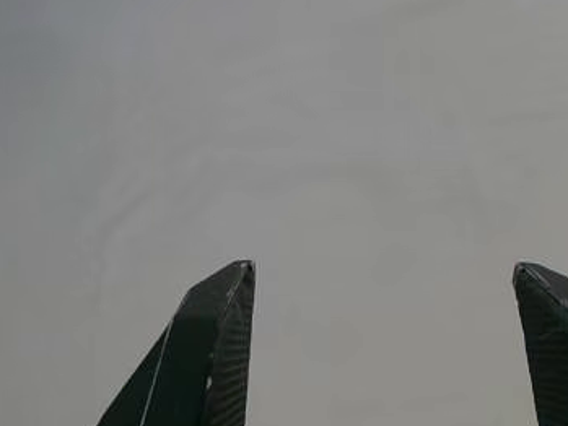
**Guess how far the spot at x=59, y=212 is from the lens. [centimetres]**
54.2 cm.

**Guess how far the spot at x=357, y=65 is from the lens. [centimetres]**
56.1 cm.

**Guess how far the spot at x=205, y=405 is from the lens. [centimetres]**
7.7 cm.

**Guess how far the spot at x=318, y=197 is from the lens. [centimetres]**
47.6 cm.

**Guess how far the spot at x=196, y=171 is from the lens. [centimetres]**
52.8 cm.

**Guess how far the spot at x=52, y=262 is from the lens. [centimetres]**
50.8 cm.

